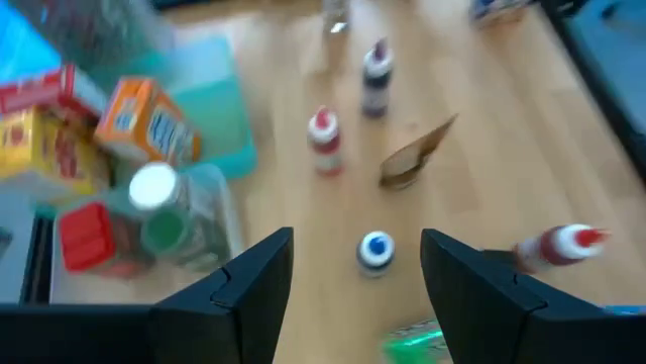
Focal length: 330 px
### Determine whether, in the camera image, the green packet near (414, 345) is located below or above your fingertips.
below

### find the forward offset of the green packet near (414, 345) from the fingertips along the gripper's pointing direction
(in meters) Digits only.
0.078

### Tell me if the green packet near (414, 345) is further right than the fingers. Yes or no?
yes

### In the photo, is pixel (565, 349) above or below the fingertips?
below

